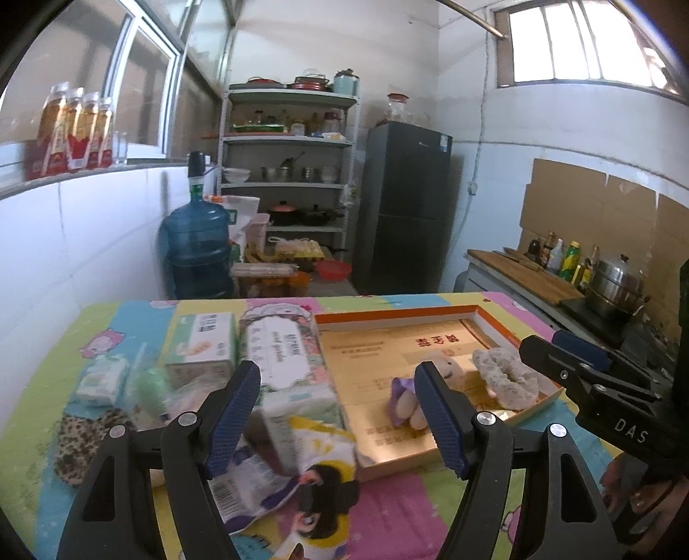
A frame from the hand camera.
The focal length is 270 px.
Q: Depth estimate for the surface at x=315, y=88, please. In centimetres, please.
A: Maybe 153.9 cm.
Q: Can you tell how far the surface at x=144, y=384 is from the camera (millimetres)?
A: I'd estimate 174 mm.
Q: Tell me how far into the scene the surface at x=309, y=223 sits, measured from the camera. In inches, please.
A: Around 79.9 in.
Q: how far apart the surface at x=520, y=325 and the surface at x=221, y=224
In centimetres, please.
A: It comes to 97.3 cm.
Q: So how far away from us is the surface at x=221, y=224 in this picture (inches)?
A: Around 35.1 in.
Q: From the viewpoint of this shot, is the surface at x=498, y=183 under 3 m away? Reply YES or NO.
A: YES.
